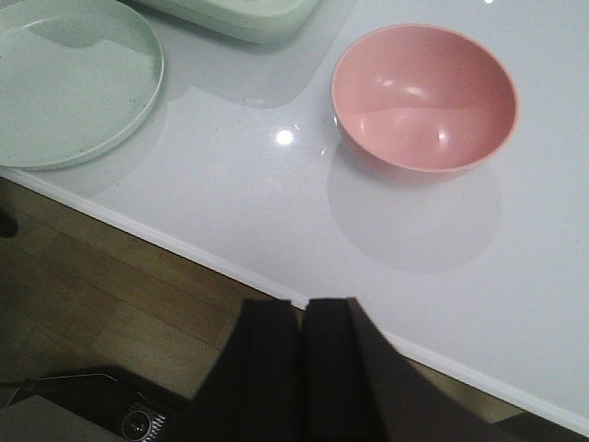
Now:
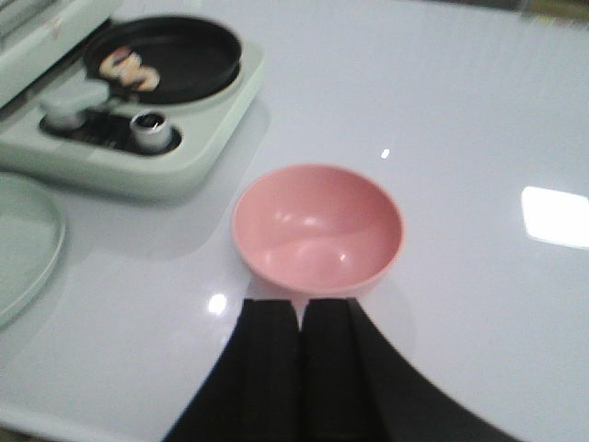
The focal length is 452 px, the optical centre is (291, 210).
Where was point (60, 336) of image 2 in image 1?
[162, 166]
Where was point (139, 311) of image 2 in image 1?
[232, 155]
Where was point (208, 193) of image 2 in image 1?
[305, 42]
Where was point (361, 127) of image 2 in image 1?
out of view
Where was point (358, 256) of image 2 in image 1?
[455, 134]
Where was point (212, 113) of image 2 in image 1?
out of view
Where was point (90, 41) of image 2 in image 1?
out of view
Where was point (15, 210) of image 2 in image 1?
[116, 35]
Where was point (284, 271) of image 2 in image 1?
[376, 138]
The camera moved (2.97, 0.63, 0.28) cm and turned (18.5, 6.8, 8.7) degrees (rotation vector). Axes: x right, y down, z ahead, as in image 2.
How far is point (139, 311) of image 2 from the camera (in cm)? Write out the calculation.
Same point in image 1: (232, 155)
Lens distortion: small
With the camera's turn undone = (232, 155) rotated by (-18.5, -6.8, -8.7) degrees = (178, 317)
Parallax in x = 178 - 139 = 39 px
Pixels from centre = 178 - 291 = -113 px
Depth = (focal length * move right - pixels from centre * move ahead) / parallax = (452 * 2.97 - (-113) * 0.28) / 39 = (1342.44 - (-31.64)) / 39 = 1374.08 / 39 = 35.2 cm
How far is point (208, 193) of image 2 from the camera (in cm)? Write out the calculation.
Same point in image 1: (305, 42)
Lens distortion: small
With the camera's turn undone = (305, 42) rotated by (-18.5, -6.8, -8.7) degrees = (238, 198)
Parallax in x = 238 - 208 = 30 px
Pixels from centre = 238 - 291 = -53 px
Depth = (focal length * move right - pixels from centre * move ahead) / parallax = (452 * 2.97 - (-53) * 0.28) / 30 = (1342.44 - (-14.84)) / 30 = 1357.28 / 30 = 45.2 cm
